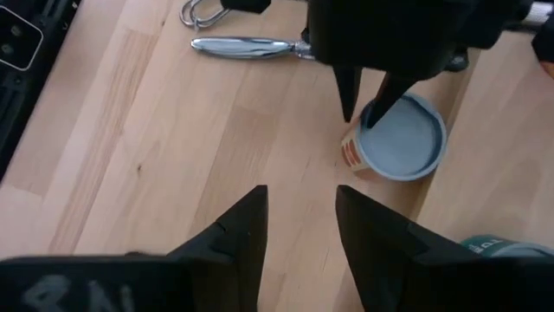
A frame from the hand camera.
Q1. The spot at pixel (390, 278) closer than 51 mm to the lens? Format: JSON
A1. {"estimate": false}

Q2. Depth estimate for the spot at pixel (398, 90), please. (in mm) Format: JSON
A2. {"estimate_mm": 172}

Q3. Which one is deeper in the image, the spot at pixel (105, 286) or the spot at pixel (54, 36)? Format: JSON
A3. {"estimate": "spot at pixel (54, 36)"}

Q4. Work out how far the spot at pixel (144, 152) is from the camera's viewpoint. (in mm) Format: JSON
A4. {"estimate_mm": 262}

Q5. What's the depth to the spot at pixel (21, 252), in mm? Format: JSON
A5. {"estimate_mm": 253}

Q6. distance from the spot at pixel (390, 278) to the spot at pixel (21, 252), in mm? Format: JSON
A6. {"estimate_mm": 324}

Q7. Quick one: depth of the spot at pixel (285, 229), in mm? Format: JSON
A7. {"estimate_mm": 250}

